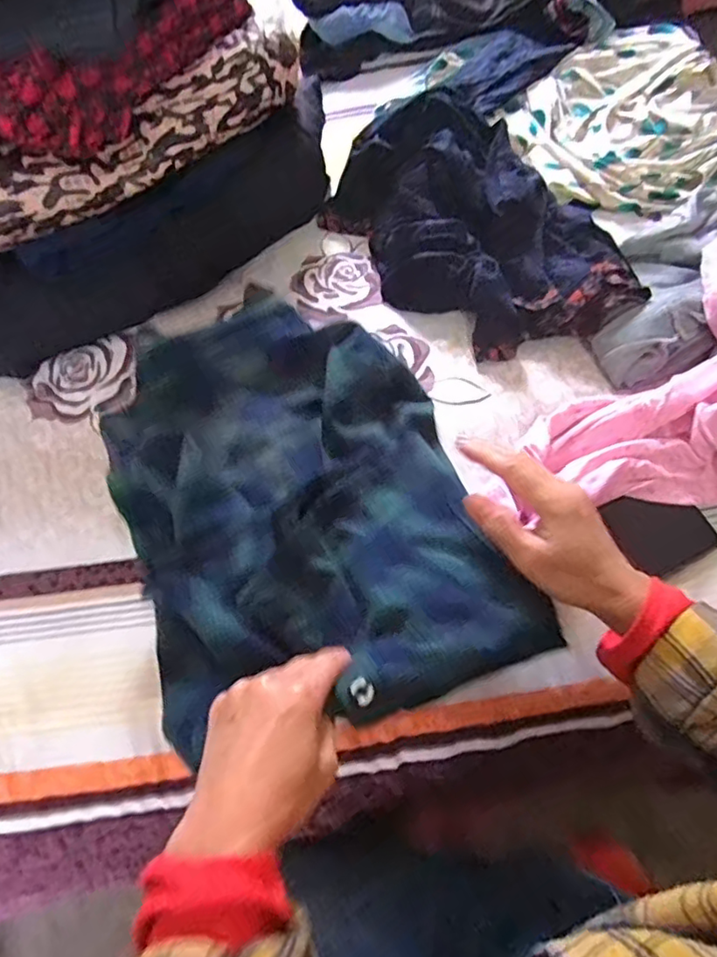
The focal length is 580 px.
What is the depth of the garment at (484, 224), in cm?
64.9
